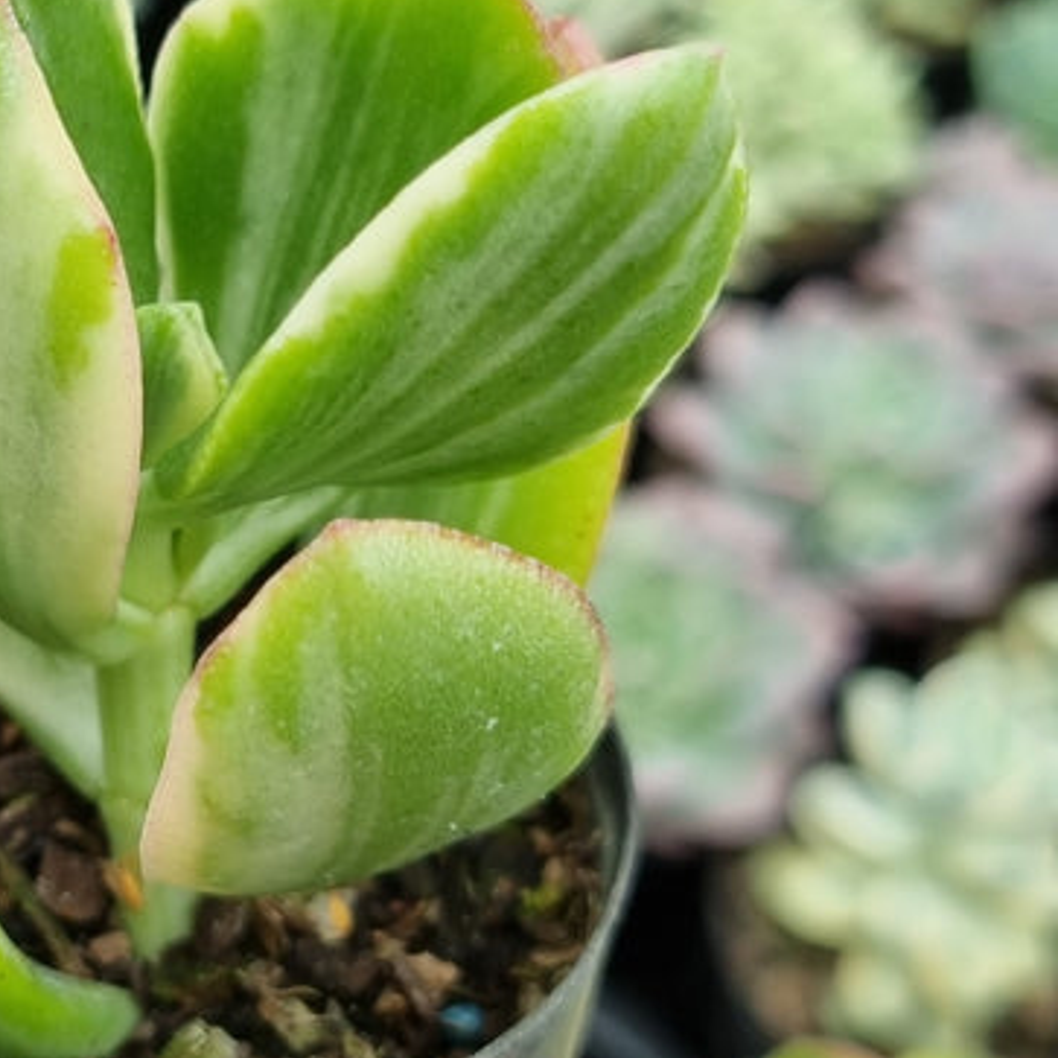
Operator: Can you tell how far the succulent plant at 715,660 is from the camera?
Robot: 407 mm.
